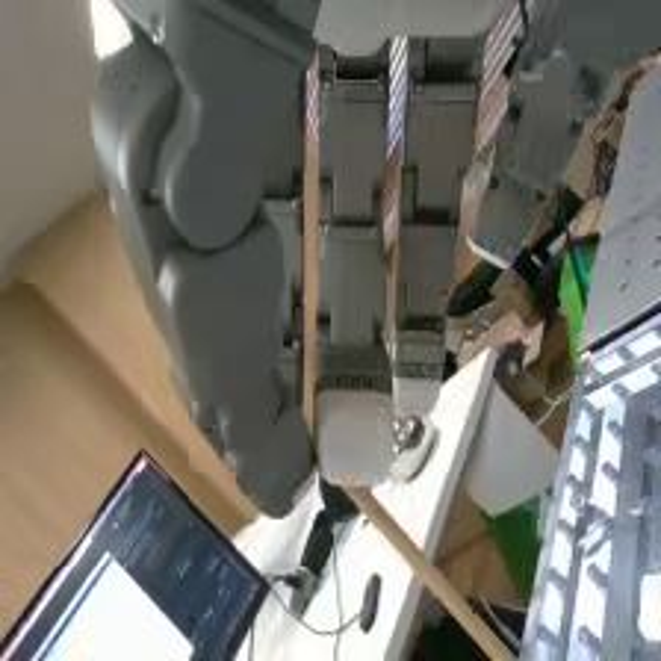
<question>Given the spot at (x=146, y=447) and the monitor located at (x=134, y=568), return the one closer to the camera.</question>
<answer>the monitor located at (x=134, y=568)</answer>
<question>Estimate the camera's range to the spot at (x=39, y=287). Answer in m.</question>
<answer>2.430 m</answer>
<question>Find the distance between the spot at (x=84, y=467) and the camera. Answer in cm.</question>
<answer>223.5 cm</answer>
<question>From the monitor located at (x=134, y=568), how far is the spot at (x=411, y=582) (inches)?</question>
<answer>20.6 in</answer>
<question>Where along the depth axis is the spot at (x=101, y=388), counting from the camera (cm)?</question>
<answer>239.4 cm</answer>
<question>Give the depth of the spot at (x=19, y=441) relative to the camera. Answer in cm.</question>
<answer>217.3 cm</answer>
